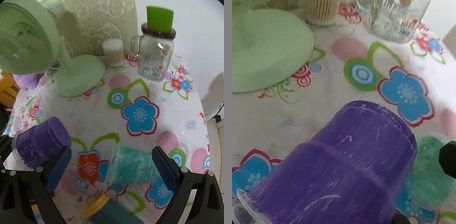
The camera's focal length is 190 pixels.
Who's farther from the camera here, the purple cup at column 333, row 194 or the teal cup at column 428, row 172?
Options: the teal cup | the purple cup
the teal cup
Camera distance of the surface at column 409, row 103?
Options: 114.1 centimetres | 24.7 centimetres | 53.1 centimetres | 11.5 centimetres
24.7 centimetres
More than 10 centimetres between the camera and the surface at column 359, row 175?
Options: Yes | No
No
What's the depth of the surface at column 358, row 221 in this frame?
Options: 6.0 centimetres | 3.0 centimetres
6.0 centimetres
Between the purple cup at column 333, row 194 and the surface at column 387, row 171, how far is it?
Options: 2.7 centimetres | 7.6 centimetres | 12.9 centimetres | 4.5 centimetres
2.7 centimetres
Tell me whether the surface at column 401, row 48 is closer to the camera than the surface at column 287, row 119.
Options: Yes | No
No
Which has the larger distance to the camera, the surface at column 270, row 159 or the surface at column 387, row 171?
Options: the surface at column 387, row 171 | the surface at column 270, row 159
the surface at column 270, row 159
